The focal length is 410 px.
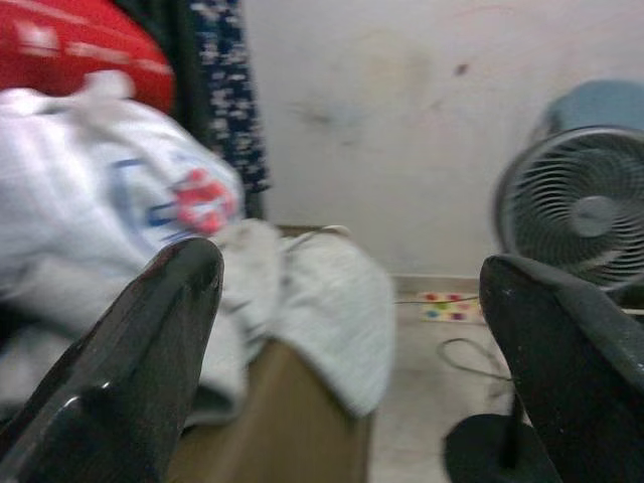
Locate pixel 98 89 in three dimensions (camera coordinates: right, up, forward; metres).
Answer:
(-0.212, 0.140, 0.380)

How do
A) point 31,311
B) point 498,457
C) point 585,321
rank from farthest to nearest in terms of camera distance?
point 498,457
point 31,311
point 585,321

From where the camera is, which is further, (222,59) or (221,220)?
(222,59)

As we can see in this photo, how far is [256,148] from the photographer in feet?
4.075

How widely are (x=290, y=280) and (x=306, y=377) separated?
83mm

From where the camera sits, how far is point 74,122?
0.334m

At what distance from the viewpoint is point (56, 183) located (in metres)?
0.290

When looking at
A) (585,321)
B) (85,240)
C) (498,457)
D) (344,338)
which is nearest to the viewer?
(585,321)

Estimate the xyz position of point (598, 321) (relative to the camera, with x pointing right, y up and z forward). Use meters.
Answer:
(0.044, -0.013, 0.065)

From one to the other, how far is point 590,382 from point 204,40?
105.6 cm

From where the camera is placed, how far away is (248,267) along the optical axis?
287 millimetres

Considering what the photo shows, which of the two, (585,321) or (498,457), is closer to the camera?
(585,321)

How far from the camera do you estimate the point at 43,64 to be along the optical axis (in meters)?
0.348

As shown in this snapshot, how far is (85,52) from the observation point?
1.249ft

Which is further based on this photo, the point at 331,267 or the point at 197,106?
the point at 197,106

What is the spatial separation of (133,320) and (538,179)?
0.659m

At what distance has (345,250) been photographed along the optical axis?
422 millimetres

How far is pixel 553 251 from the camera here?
640 mm

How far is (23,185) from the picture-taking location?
0.922ft

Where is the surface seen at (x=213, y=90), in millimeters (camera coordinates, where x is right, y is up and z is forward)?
(-266, 356, 972)

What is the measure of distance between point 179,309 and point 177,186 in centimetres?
31.1

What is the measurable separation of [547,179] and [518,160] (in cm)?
5.1

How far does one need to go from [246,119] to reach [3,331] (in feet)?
3.437
